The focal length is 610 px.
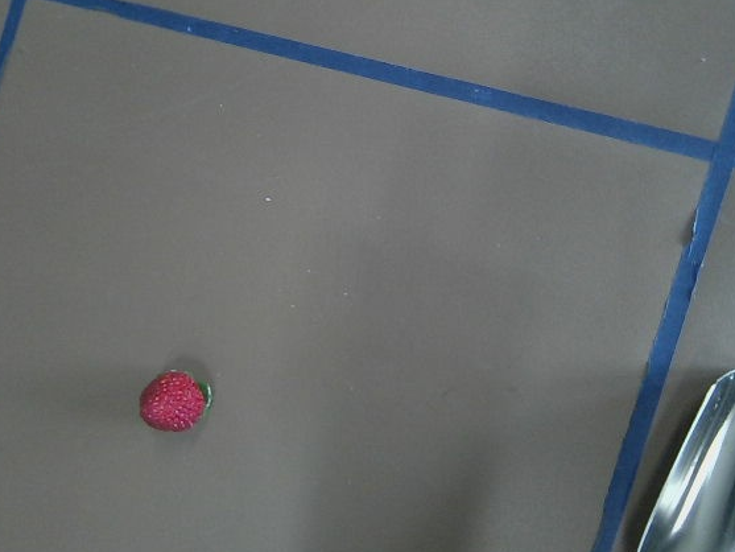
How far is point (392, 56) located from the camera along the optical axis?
320 mm

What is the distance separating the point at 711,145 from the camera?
28.6 centimetres

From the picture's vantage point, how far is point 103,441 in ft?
1.133

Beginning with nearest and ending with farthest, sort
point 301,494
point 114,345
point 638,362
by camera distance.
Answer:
point 638,362, point 301,494, point 114,345

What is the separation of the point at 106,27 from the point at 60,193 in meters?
0.099

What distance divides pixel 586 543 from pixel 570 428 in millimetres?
55

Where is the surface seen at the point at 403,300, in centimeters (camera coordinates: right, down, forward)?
(1.8, 1.3, 31.4)

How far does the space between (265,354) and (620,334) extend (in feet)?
0.594

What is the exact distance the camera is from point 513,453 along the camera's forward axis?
299 mm

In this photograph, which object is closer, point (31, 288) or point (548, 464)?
point (548, 464)

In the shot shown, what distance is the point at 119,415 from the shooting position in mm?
344

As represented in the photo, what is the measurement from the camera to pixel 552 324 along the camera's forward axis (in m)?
0.298

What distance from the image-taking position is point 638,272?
291 mm

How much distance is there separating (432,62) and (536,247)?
11.0 cm

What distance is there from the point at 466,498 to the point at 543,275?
0.387ft

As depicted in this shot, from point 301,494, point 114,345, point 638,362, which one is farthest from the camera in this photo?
point 114,345

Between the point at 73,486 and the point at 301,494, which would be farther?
the point at 73,486

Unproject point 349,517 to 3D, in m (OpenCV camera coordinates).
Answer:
(-0.010, 0.125, 0.315)

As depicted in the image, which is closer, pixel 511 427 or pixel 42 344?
pixel 511 427

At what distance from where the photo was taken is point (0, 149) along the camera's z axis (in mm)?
366

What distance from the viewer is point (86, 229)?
1.158ft

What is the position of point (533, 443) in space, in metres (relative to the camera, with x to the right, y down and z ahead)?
(0.082, 0.082, 0.298)

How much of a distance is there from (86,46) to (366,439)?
0.273 metres
